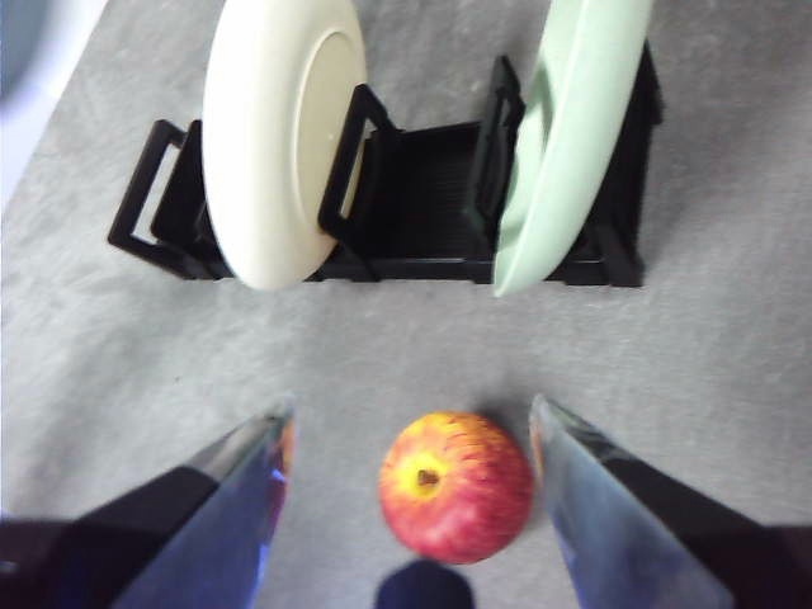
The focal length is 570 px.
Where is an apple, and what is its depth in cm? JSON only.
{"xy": [454, 485], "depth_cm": 25.9}
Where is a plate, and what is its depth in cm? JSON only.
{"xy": [286, 62], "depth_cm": 27.7}
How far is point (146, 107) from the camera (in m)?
0.691
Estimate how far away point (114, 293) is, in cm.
57.8
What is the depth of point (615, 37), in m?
0.183
